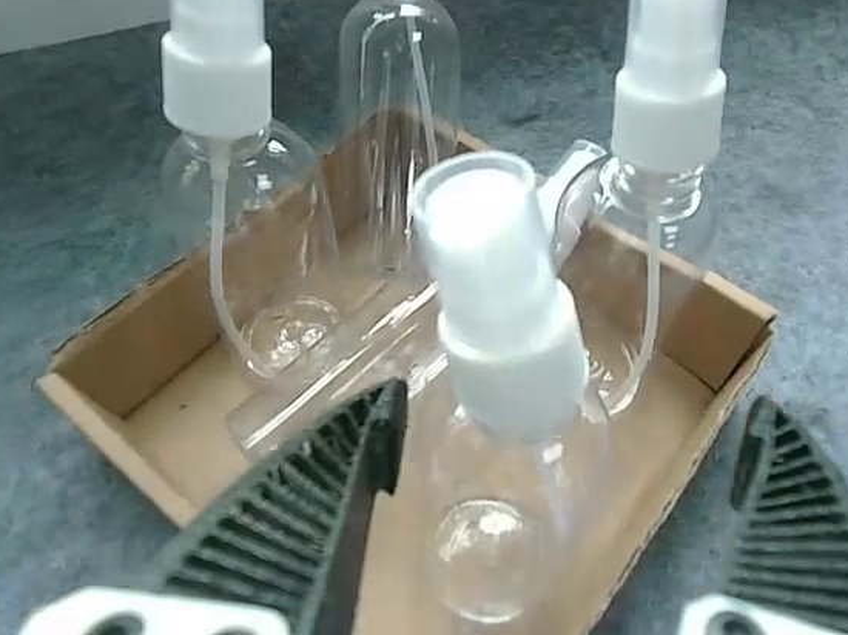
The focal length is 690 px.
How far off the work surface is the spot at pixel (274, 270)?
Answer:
about 5.6 centimetres
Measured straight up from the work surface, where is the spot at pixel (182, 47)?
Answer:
about 12.7 centimetres
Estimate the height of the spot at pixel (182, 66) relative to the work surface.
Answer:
about 12.4 centimetres
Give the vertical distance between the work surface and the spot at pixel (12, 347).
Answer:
about 0.0 centimetres
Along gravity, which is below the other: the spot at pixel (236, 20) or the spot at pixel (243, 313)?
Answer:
the spot at pixel (243, 313)
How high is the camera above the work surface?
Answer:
about 21.7 centimetres
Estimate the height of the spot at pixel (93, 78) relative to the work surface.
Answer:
about 0.0 centimetres
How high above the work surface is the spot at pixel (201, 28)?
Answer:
about 13.1 centimetres
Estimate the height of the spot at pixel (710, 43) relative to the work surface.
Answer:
about 13.4 centimetres
